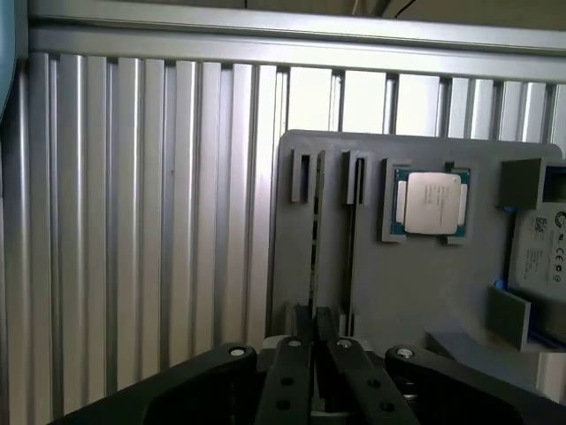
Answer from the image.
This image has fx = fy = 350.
Query: Let me know the depth of pixel (141, 273). Answer in cm. Round it.
Result: around 26 cm
Query: At which pixel can you see a grey holder, and how far away, in cm?
Result: (398, 292), 26 cm
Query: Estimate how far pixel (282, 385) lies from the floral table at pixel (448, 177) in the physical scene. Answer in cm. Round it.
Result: floral table not visible
Query: Can you see a processor chip? (yes/no)
Result: yes
Query: distance between pixel (386, 189) and pixel (220, 239) (cm)? Round it.
Result: around 12 cm
